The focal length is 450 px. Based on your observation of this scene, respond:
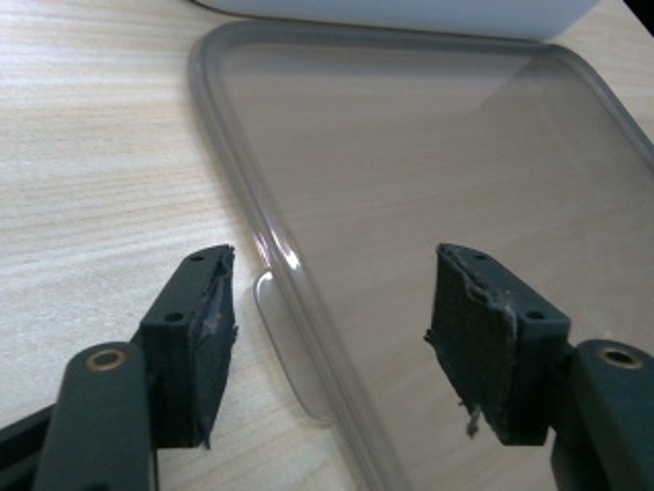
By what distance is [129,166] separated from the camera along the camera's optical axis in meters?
0.126

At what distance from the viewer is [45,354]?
0.095 m

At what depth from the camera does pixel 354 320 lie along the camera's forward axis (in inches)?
5.52

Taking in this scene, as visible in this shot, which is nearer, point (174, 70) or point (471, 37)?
point (174, 70)

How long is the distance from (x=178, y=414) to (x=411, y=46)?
22.6 centimetres

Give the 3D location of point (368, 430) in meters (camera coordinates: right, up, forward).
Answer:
(0.012, -0.052, 0.125)

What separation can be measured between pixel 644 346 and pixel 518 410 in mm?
186

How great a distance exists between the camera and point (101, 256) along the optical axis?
0.111 metres

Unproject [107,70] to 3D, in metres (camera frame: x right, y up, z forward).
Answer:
(-0.071, 0.056, 0.138)

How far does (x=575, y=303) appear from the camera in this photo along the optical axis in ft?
0.664

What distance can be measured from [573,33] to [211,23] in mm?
335

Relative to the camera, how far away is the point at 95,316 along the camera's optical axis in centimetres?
10.4

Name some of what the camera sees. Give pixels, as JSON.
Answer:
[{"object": "white box", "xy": [397, 11]}]

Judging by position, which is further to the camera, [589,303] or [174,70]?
[589,303]

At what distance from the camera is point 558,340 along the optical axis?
68 mm

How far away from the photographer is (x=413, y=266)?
164 mm

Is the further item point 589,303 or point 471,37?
point 471,37

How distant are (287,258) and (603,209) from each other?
208 millimetres
